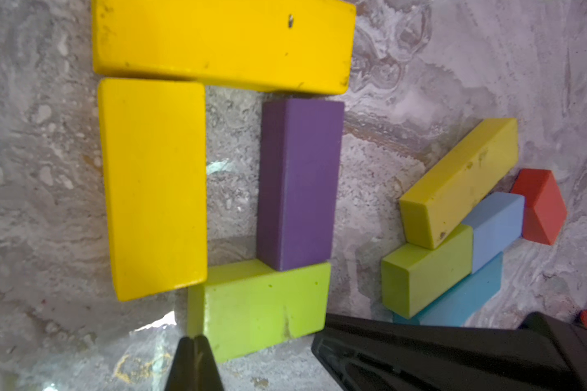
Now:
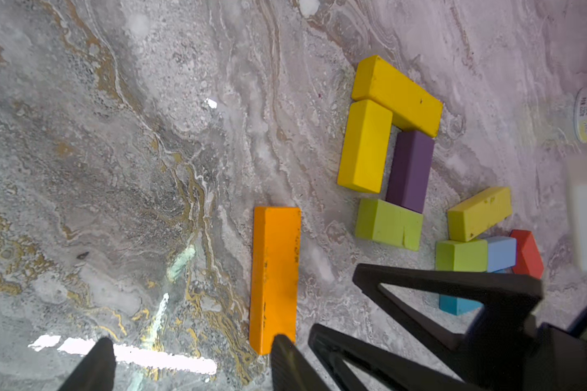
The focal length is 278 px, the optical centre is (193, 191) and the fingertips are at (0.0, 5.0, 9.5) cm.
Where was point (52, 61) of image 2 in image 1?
out of view
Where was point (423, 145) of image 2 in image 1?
[313, 121]
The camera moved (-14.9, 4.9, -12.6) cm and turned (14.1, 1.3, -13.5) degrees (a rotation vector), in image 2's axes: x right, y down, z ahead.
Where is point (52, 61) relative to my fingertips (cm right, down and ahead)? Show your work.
Match in image 1: out of view, so can't triangulate
Estimated depth ≈ 13.5 cm
Right of the camera ≈ -6.9 cm
Down from the camera ≈ -5.9 cm
Offset = (right, down, depth) - fingertips = (-6.9, -5.9, 13.5) - (0.0, 5.0, 9.5) = (-6.9, -10.9, 4.0) cm
Between the fingers? no
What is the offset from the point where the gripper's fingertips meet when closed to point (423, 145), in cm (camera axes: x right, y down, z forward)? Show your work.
Match in image 1: (313, 121)
Lens distortion: small
Corrected for the turn = (313, 121) rotated by (-14.1, -1.3, 13.5) degrees = (308, 219)
Parallax in x = 308 - 423 = -115 px
Pixels from centre = 308 - 193 = 115 px
Depth = (focal length · move right - pixels from centre · move ahead) / parallax = (278 · (-14.9) - 115 · (-12.6)) / (-115) = (-4142.2 - (-1449)) / (-115) = -2693.2 / (-115) = 23.4 cm
Right of the camera ≈ 19.4 cm
Down from the camera ≈ -3.6 cm
Offset = (right, down, depth) - fingertips = (19.4, -3.6, 23.4) - (0.0, 5.0, 9.5) = (19.4, -8.6, 13.9) cm
Between the fingers? no
